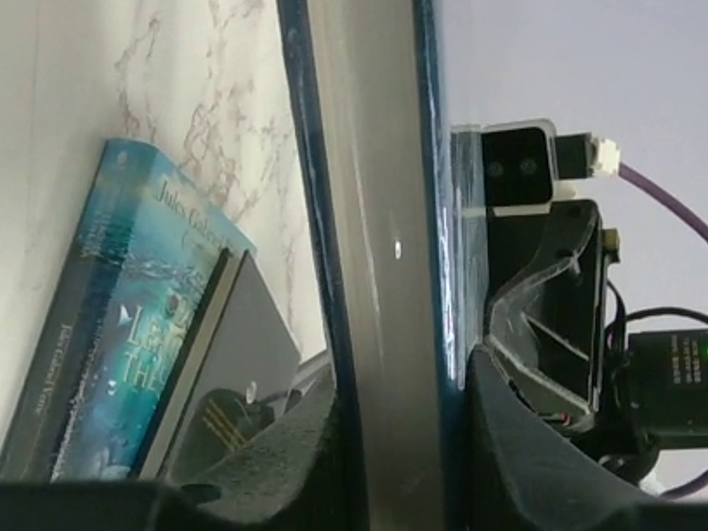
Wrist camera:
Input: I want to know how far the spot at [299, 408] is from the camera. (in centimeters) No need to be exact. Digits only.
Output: 11
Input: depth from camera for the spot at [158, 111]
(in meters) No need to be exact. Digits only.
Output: 0.39
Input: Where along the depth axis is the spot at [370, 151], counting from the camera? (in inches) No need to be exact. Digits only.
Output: 4
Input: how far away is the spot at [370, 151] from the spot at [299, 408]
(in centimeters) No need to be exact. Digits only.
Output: 4
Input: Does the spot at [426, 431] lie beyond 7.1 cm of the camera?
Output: Yes.
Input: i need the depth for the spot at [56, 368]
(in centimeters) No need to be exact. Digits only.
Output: 32
